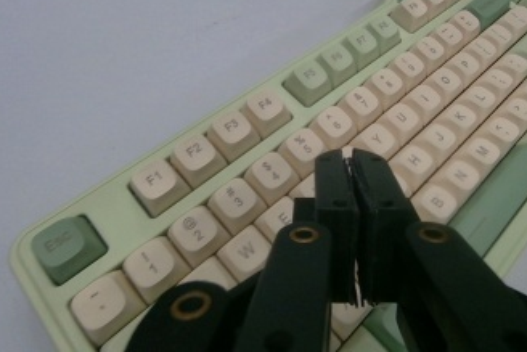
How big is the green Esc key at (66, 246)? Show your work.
Physical size ~ 1.9 cm
Edges: (52, 225), (82, 268)
Size in the image = sqrt((82 - 52)**2 + (268 - 225)**2) = 52 px
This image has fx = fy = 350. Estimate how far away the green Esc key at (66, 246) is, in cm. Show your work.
Depth = focal length * physical size / size in the image = 350 * 1.9 / 52 = 12.8 cm
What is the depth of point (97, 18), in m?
0.243
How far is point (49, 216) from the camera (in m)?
0.136
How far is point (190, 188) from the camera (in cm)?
14.7
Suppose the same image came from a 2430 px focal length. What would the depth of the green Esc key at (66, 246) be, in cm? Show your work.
Depth = focal length * physical size / size in the image = 2430 * 1.9 / 52 = 88.8 cm
